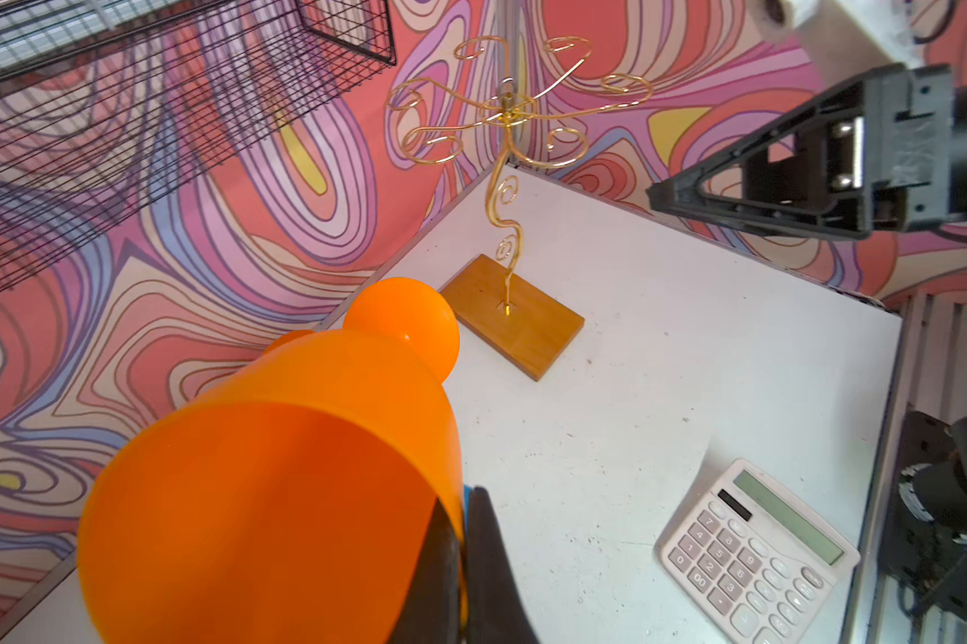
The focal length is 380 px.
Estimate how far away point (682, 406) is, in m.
0.505
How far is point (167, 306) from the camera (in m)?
0.480
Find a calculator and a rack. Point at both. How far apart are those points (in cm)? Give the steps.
Calculator: at (758, 558), depth ~ 38.6 cm
Rack: at (93, 89), depth ~ 35.3 cm
Difference across the image ~ 78.4 cm
Depth difference = 38.6 - 35.3 = 3.3 cm
Total distance = sqrt(difference across the image**2 + depth difference**2) = sqrt(78.4**2 + 3.3**2) = 78.5 cm
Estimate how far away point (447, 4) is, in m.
0.612
